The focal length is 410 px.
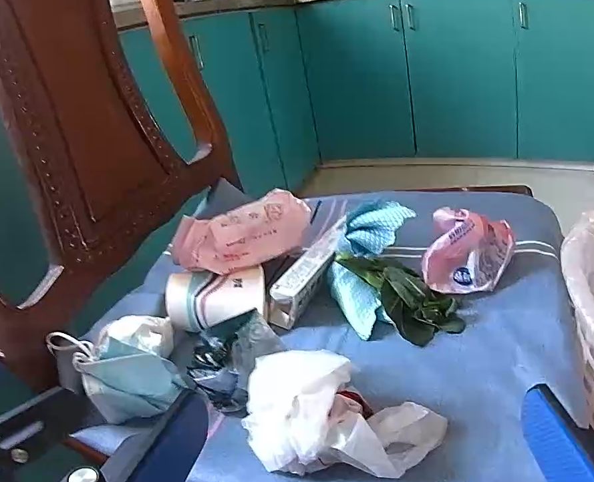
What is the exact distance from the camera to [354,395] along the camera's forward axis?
8.14 inches

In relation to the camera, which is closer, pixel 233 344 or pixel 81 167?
pixel 233 344

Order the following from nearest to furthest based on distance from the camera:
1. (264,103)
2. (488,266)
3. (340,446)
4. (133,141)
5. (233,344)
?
(340,446), (233,344), (488,266), (133,141), (264,103)

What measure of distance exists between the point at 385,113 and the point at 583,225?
141.8 centimetres

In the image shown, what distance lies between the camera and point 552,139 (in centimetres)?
136.3

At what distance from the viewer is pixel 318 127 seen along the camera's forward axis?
171.9 cm

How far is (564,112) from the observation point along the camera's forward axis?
128.3 centimetres

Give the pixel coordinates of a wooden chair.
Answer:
(40, 66)

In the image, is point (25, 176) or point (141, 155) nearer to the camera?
point (25, 176)

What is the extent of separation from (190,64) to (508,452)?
21.68 inches

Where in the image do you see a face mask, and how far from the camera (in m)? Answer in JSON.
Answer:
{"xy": [127, 373], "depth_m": 0.267}

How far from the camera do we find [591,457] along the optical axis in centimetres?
6.0

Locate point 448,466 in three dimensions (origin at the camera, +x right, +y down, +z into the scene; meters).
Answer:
(0.078, 0.122, 0.186)

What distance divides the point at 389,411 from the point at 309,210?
0.23 metres

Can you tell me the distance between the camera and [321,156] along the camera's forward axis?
1792 millimetres

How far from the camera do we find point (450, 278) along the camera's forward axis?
0.31 metres

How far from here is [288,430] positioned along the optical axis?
0.606 ft

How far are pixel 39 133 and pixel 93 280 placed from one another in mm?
146

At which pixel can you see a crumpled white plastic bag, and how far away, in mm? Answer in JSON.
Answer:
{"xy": [321, 413], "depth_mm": 183}

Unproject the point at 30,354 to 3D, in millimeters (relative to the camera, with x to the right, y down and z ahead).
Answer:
(-225, 84, 279)

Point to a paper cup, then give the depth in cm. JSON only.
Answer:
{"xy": [214, 296], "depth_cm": 33.7}
